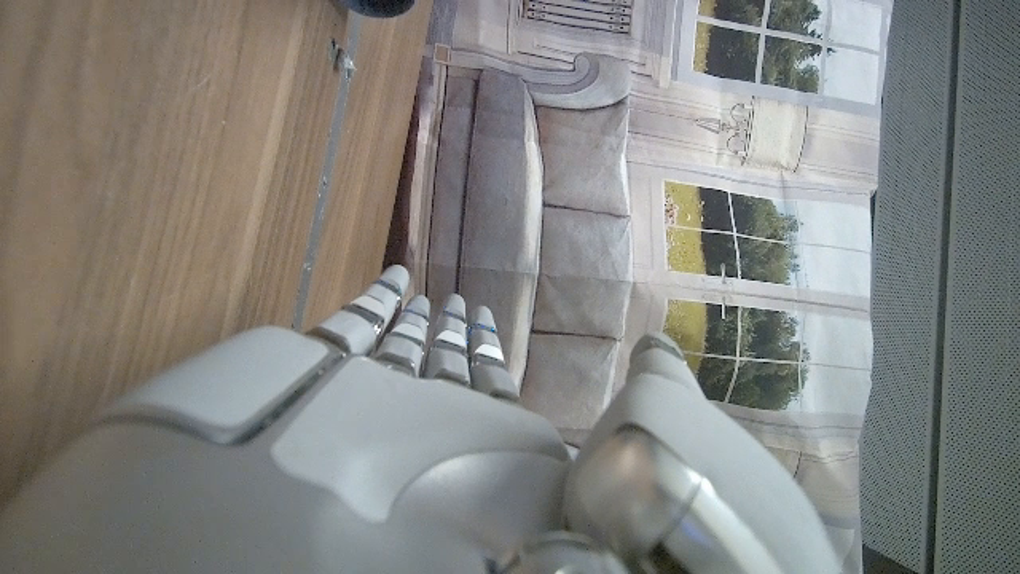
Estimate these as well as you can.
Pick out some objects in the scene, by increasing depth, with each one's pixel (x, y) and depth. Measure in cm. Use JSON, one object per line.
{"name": "printed living room backdrop", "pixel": [749, 157], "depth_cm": 65.2}
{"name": "grey perforated panel", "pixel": [898, 431], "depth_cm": 123.8}

